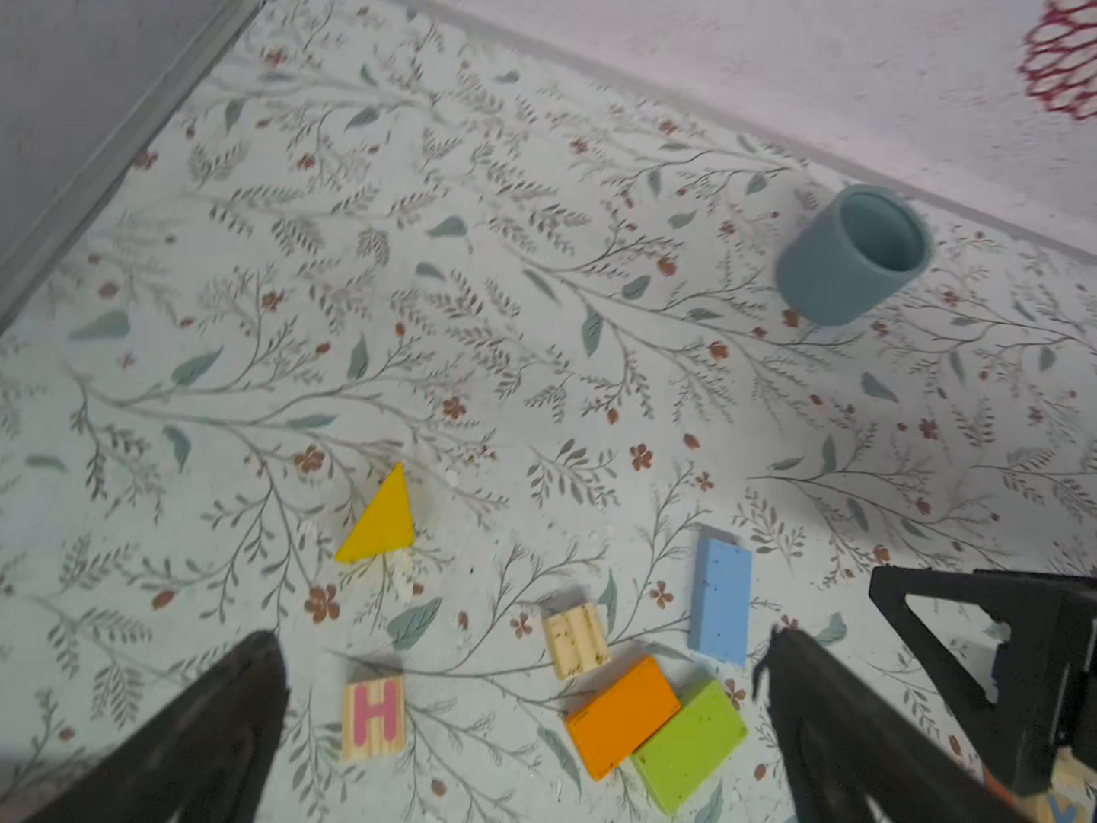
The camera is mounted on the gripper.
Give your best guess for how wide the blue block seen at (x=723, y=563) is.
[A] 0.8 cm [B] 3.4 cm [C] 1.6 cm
B

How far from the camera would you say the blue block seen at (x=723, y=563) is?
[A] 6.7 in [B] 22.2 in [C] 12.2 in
C

